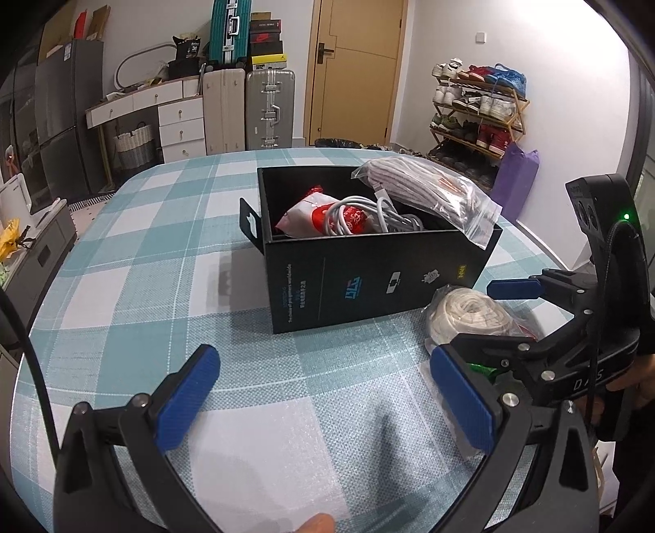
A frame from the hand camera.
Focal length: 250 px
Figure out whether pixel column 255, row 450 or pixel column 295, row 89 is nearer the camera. Pixel column 255, row 450.
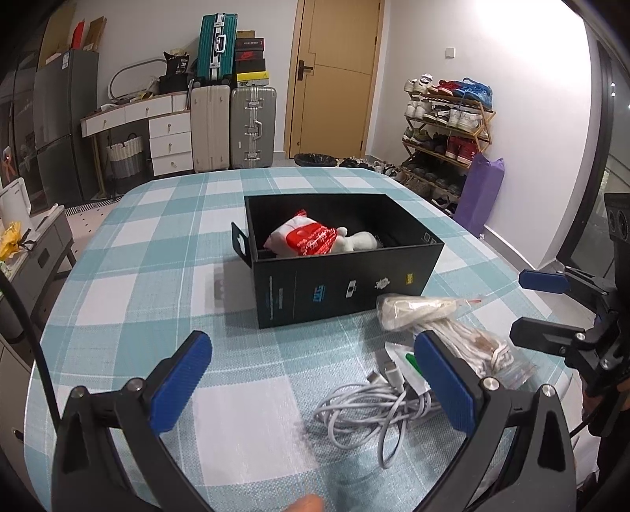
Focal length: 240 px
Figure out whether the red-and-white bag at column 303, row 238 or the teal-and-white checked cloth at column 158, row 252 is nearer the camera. The red-and-white bag.
